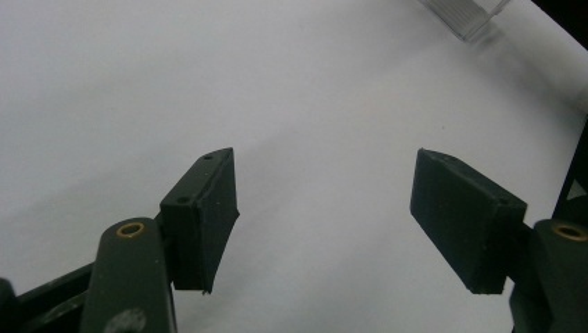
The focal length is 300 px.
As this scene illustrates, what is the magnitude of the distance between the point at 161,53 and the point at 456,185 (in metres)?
0.177

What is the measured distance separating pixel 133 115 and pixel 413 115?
19.9 cm

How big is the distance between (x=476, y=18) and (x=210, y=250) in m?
0.407

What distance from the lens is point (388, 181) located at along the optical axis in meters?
0.203

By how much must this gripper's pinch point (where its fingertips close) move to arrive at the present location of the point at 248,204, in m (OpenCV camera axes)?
(-0.034, 0.018, 0.051)

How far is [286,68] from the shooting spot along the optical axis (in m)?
0.213

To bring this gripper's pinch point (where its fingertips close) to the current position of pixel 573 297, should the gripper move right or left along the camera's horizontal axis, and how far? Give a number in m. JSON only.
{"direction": "right", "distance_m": 0.037}

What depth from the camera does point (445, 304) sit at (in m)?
0.179

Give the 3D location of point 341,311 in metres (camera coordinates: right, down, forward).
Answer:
(0.025, 0.075, 0.156)

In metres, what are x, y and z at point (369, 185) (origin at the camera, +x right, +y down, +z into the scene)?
(0.049, 0.012, 0.196)

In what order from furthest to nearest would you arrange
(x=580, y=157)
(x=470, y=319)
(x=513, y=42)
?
(x=513, y=42)
(x=580, y=157)
(x=470, y=319)

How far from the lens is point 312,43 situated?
234 millimetres

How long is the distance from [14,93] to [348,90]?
19.5cm

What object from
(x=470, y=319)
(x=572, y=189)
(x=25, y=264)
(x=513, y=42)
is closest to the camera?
(x=25, y=264)

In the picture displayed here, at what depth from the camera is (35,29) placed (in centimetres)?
16.1

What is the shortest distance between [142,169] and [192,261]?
0.094m

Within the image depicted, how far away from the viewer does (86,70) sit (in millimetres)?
161

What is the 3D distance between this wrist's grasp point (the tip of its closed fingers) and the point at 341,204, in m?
0.077

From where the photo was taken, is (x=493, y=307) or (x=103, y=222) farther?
(x=493, y=307)

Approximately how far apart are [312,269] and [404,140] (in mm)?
122

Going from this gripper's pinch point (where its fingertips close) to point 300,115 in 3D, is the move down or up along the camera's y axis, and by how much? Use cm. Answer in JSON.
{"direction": "up", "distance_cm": 3.6}

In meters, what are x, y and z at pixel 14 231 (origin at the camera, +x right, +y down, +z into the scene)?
(-0.114, 0.026, 0.122)

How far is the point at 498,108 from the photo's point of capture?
28.9 cm

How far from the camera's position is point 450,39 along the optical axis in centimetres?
31.0

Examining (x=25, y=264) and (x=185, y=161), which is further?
(x=185, y=161)

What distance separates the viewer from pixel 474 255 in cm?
7.6

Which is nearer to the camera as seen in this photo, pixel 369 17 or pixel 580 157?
pixel 369 17
